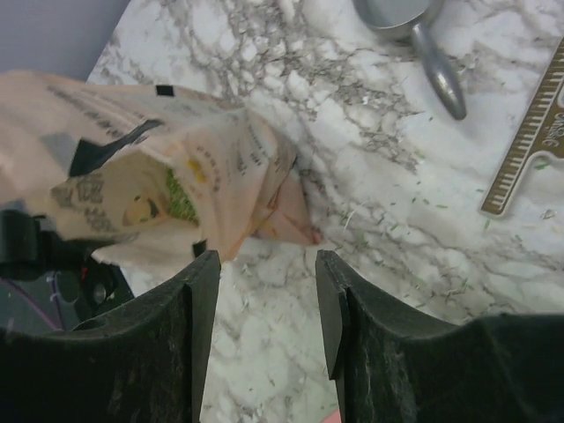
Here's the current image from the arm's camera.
**Suppose the image is mirrored across its horizontal midline. Is the tan litter bag at column 92, row 154 then right or left of centre?**
Left.

**Imagine arms parked at each side of the frame. Which arm, left or right, would need to stretch less to reach the tan litter bag at column 92, row 154?**
Left.

